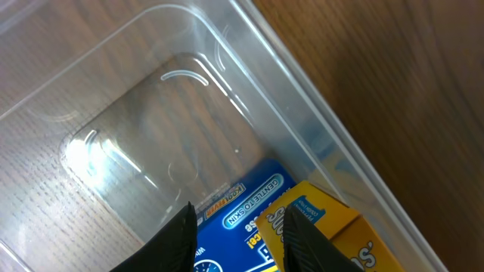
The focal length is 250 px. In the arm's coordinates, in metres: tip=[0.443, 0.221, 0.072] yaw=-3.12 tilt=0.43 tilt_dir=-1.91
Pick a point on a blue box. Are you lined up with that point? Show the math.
Blue box: pixel (232, 251)
Going straight down, the gripper lands at: (222, 180)
Gap right in the picture ≈ 0.003 m
Gap up in the picture ≈ -0.036 m
Picture right, in the arm's axes = (cos(yaw), sin(yaw)) = (cos(-3.12), sin(-3.12)) = (-1.000, -0.022)
Picture up, in the arm's axes = (-sin(yaw), cos(yaw)) = (0.022, -1.000)
Move = gap right * picture right + gap up * picture up = 0.003 * (-1.000, -0.022) + (-0.036) * (0.022, -1.000) = (-0.004, 0.036) m
New position = tip + move = (0.443, 0.221) + (-0.004, 0.036) = (0.439, 0.257) m
Length of the move = sqrt((-0.004)^2 + 0.036^2) = 0.036 m
Lined up (within 0.02 m)? 0.036 >= 0.02, so no
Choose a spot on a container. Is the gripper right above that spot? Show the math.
Container: pixel (159, 93)
Going straight down, the gripper lands at: (222, 180)
Gap right in the picture ≈ -0.043 m
Gap up in the picture ≈ 0.060 m
Picture right, in the arm's axes = (cos(yaw), sin(yaw)) = (cos(-3.12), sin(-3.12)) = (-1.000, -0.022)
Picture up, in the arm's axes = (-sin(yaw), cos(yaw)) = (0.022, -1.000)
Move = gap right * picture right + gap up * picture up = -0.043 * (-1.000, -0.022) + 0.060 * (0.022, -1.000) = (0.044, -0.059) m
New position = tip + move = (0.443, 0.221) + (0.044, -0.059) = (0.487, 0.162) m
Length of the move = sqrt(0.044^2 + (-0.059)^2) = 0.074 m
Lined up (within 0.02 m)? 0.074 >= 0.02, so no
